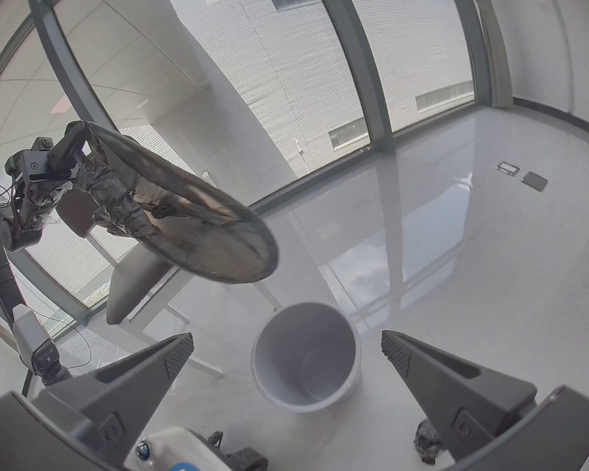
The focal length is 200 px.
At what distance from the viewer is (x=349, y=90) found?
109.7cm

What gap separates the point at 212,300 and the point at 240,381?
429 millimetres

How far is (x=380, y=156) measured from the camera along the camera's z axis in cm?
124.7

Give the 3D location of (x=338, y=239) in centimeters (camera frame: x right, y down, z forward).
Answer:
(19.3, 1.7, 87.1)

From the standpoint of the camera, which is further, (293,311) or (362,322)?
(362,322)

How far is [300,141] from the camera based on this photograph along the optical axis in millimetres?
1189

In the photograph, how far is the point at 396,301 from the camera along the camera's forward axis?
1.899ft

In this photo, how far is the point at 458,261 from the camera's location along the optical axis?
56.4 centimetres

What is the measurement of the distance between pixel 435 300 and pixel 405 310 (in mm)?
101

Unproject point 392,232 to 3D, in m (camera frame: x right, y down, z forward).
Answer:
(0.406, -0.012, 0.776)

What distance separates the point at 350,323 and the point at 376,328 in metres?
0.258

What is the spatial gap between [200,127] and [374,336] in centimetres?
127.5

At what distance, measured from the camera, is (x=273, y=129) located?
110.8cm

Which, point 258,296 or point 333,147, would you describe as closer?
point 258,296

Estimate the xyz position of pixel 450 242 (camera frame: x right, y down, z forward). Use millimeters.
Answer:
(578, 26, 627)

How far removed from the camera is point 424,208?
79.2cm

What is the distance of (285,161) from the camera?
4.049 ft

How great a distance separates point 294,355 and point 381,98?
4.529 ft

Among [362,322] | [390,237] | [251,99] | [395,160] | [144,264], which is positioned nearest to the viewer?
[144,264]

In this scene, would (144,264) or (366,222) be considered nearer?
(144,264)

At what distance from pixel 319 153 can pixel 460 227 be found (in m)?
0.940

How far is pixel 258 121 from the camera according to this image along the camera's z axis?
3.471 feet

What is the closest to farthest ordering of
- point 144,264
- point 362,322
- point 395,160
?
point 144,264 < point 362,322 < point 395,160
